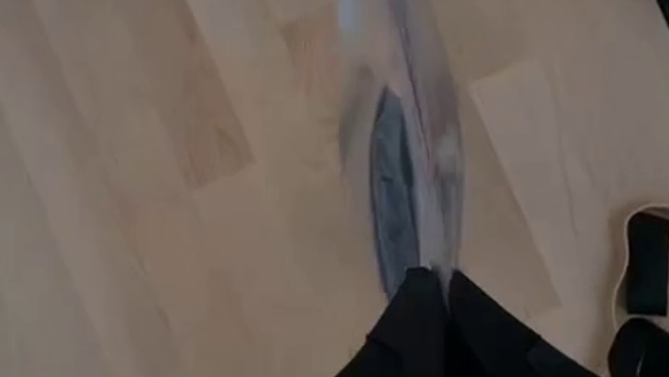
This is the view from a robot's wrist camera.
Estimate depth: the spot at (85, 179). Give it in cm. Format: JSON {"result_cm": 33.3}
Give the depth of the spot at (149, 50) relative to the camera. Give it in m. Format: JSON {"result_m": 0.328}
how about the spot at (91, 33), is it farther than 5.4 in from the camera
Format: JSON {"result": true}
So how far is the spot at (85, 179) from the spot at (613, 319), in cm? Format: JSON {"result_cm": 31.4}
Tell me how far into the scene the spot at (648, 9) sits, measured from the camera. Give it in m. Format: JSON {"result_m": 0.284}
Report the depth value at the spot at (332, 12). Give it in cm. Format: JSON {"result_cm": 31.1}
